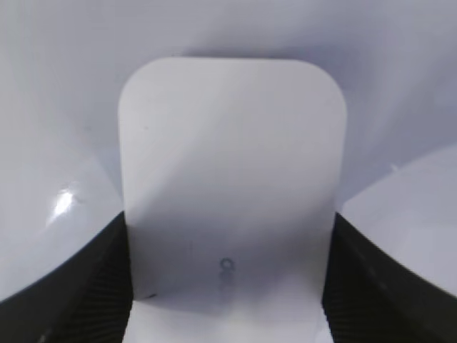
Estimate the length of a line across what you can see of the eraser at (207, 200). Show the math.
Physical span ≈ 6.0 cm
Endpoints: (124, 200), (334, 200)
Span in the image = 334 − 124 = 210 px
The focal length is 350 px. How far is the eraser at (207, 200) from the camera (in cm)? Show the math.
Distance = focal length × physical span / span in the image = 350 × 6.0 / 210 = 10.0 cm
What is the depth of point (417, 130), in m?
0.126
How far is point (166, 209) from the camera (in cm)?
10.1
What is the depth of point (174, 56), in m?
0.114
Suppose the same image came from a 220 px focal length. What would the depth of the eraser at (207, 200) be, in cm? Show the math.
Distance = focal length × physical span / span in the image = 220 × 6.0 / 210 = 6.3 cm
